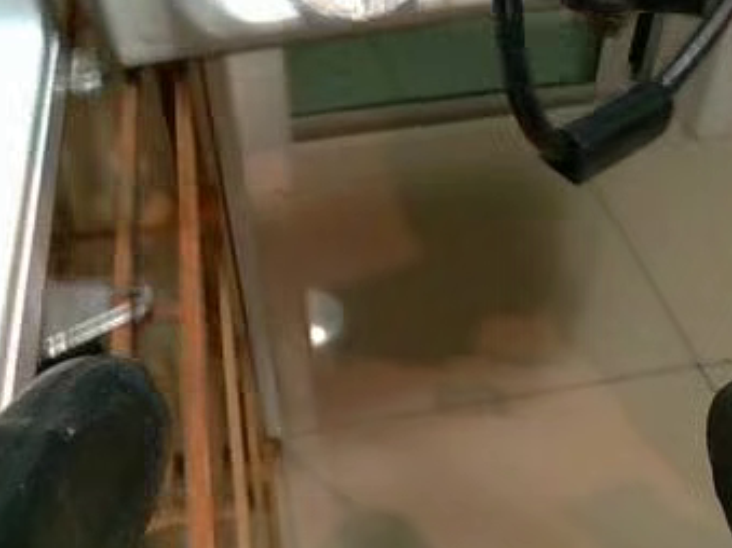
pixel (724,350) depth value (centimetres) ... 112
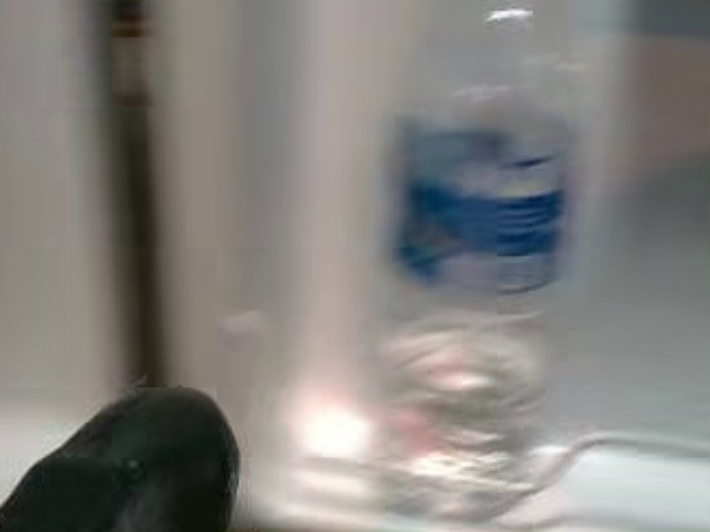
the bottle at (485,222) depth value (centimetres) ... 31
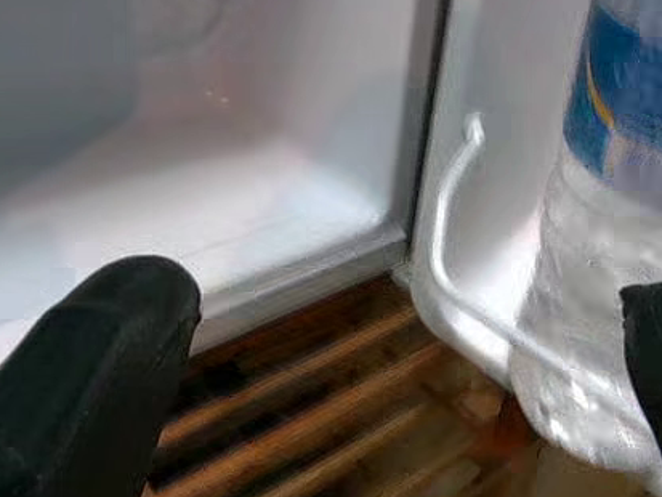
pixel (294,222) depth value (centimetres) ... 36
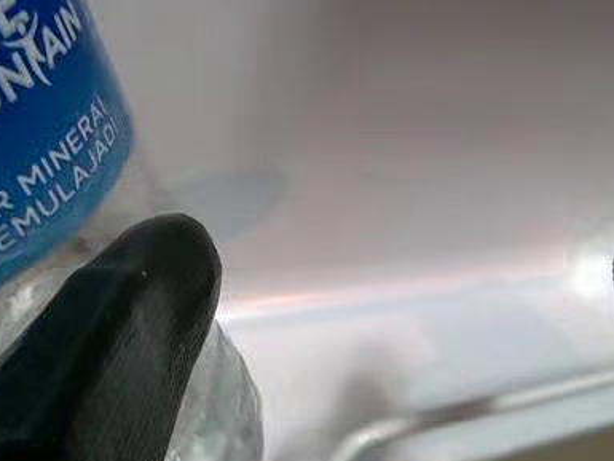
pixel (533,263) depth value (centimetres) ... 25
